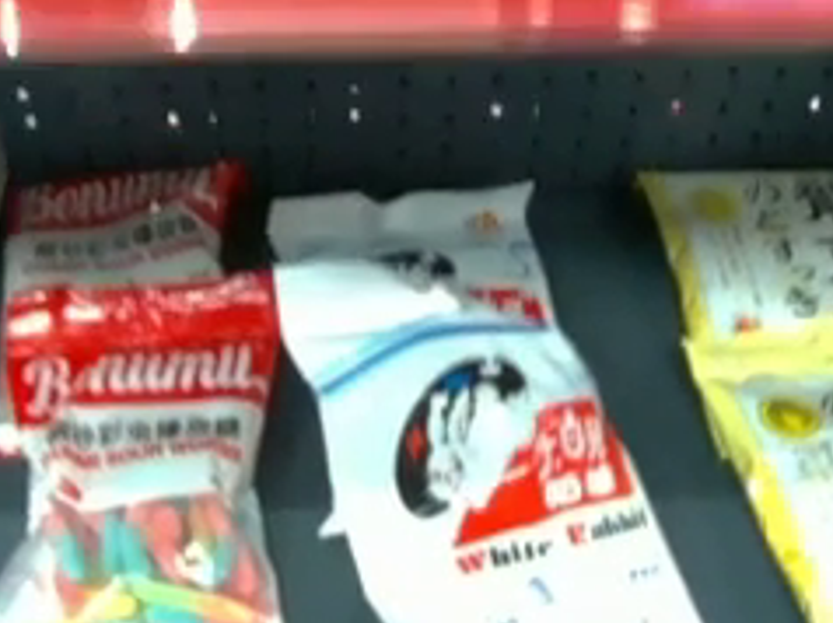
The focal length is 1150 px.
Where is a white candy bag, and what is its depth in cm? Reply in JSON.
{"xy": [509, 547], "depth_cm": 45.4}
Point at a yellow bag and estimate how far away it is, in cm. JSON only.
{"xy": [827, 425], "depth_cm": 51.6}
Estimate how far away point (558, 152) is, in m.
0.63
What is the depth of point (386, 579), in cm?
47.0
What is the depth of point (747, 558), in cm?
49.3
